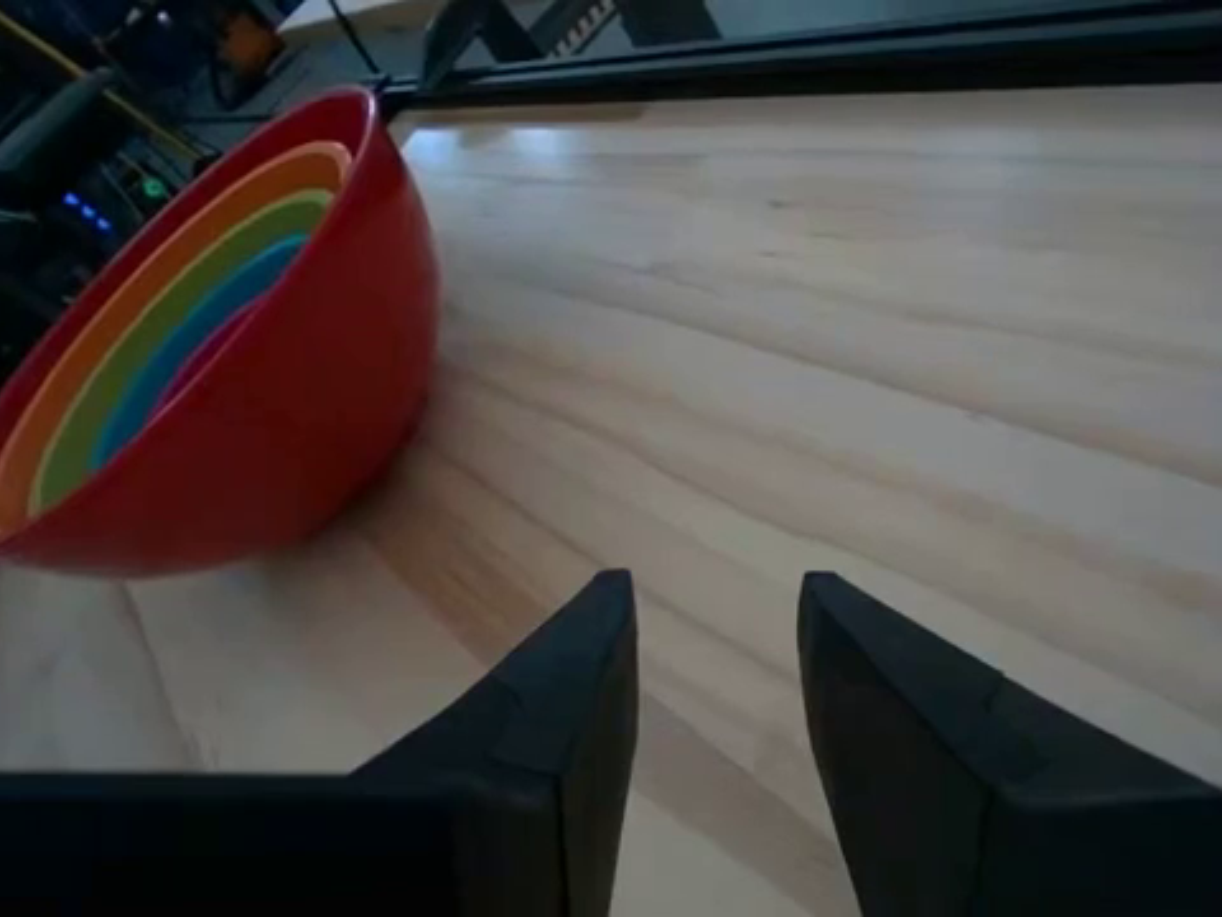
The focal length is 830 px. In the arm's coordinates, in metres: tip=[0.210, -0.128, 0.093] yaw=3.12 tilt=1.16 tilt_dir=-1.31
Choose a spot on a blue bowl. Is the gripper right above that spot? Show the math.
Blue bowl: at (187, 342)
Going straight down, the gripper lands at: (948, 822)
Gap right in the picture ≈ -0.305 m
Gap up in the picture ≈ 0.266 m
Picture right, in the arm's axes = (cos(yaw), sin(yaw)) = (cos(3.12), sin(3.12)) = (-1.000, 0.022)
Picture up, in the arm's axes = (-sin(yaw), cos(yaw)) = (-0.022, -1.000)
Move = gap right × picture right + gap up × picture up = -0.305 × (-1.000, 0.022) + 0.266 × (-0.022, -1.000) = (0.299, -0.273) m
Target = tip + move = (0.210, -0.128) + (0.299, -0.273) = (0.509, -0.401) m
Distance to move = √(0.299² + (-0.273)²) = 0.405 m
Lined up (within 0.02 m)? 0.405 ≥ 0.02, so no
